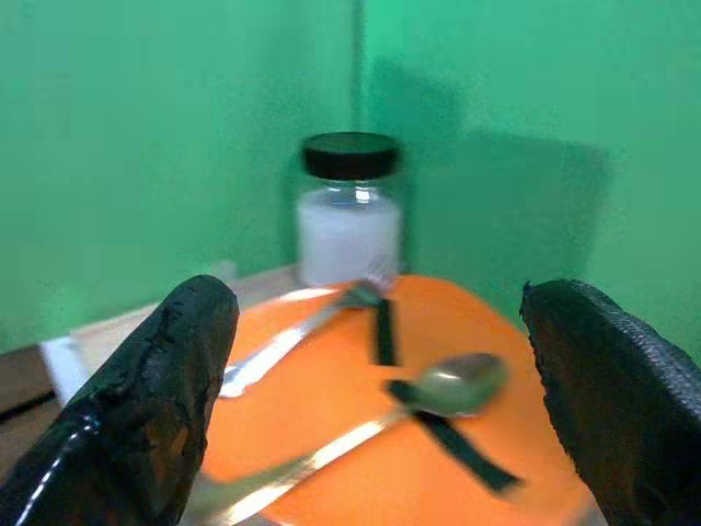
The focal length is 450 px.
quick q: the silver fork @ (x=287, y=341) under 0.14 m from the cam? Reply YES or NO.
NO
depth of the silver spoon @ (x=460, y=381)
roughly 0.280 m
Straight-line distance, the silver spoon @ (x=460, y=381) to the silver fork @ (x=287, y=341)?
roughly 0.120 m
How far back from the lens is pixel (x=92, y=390)?
roughly 0.060 m
Depth reading at pixel (x=312, y=175)?
roughly 0.402 m
Compare pixel (x=356, y=192) with pixel (x=291, y=499): which one is closer to the camera?
pixel (x=291, y=499)
